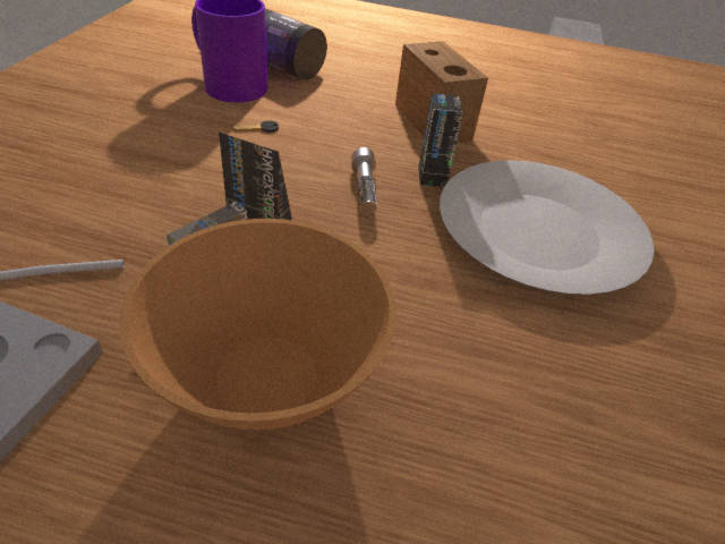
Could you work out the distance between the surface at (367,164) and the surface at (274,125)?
~14cm.

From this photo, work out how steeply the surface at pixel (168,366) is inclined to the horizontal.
~60°.

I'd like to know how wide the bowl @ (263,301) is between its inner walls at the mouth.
~15cm.

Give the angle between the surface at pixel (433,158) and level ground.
~90°.

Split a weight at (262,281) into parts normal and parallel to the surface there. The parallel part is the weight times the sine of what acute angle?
~58°.

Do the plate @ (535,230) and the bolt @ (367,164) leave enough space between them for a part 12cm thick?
No.

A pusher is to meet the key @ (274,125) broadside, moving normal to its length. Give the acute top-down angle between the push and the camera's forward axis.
~14°.

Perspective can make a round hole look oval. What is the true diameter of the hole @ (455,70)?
~3cm.

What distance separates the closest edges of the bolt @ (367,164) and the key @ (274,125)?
~10cm.

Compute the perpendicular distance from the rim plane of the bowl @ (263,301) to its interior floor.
~7cm.

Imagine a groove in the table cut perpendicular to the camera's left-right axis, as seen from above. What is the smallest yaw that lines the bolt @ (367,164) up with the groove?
~8°.

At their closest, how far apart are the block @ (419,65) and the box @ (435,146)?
~4cm.

